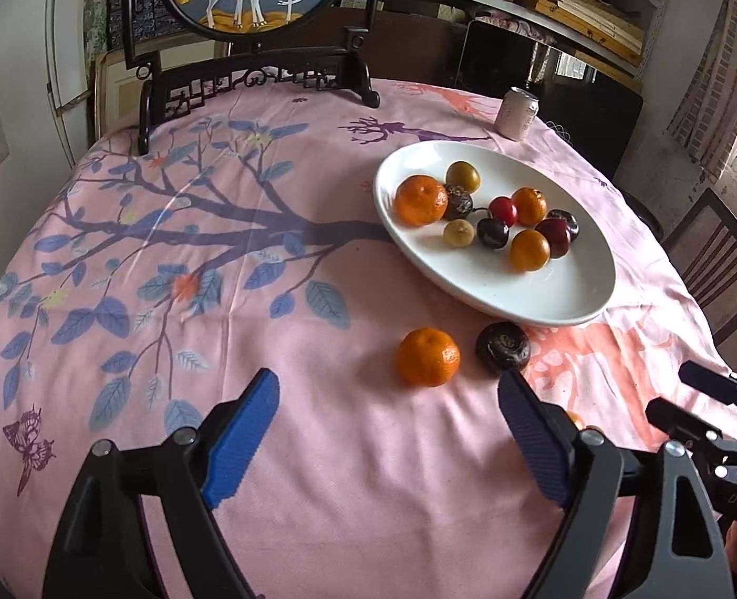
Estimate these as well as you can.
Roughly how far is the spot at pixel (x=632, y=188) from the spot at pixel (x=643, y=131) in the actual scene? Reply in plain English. About 313 mm.
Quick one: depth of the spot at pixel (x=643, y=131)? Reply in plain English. Looks like 983 mm.
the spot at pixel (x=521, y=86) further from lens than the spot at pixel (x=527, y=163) Yes
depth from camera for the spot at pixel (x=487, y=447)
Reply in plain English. I'd say 177 mm.
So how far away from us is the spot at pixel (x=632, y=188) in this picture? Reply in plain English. Close to 1153 mm.
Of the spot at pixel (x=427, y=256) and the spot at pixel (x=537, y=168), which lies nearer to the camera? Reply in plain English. Looks like the spot at pixel (x=427, y=256).
